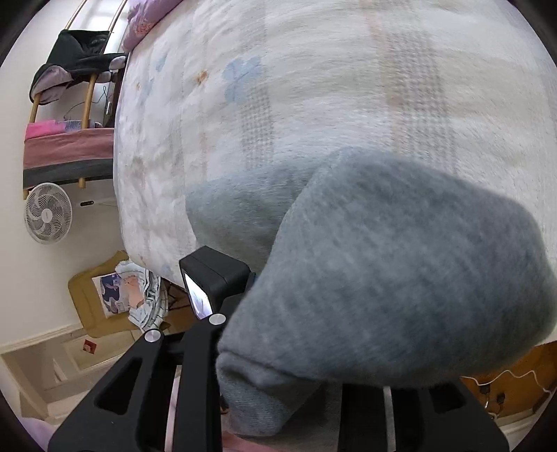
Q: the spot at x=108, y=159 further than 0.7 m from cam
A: Yep
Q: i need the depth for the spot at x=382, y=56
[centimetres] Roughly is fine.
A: Looks like 16 cm.
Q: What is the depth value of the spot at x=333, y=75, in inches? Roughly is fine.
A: The camera is 8 in from the spot at x=333, y=75.
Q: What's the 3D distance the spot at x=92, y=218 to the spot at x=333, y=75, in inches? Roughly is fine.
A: About 71 in.
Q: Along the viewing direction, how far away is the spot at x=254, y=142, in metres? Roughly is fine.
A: 0.27 m.
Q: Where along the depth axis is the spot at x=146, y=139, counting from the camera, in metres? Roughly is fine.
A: Estimated at 0.45 m.
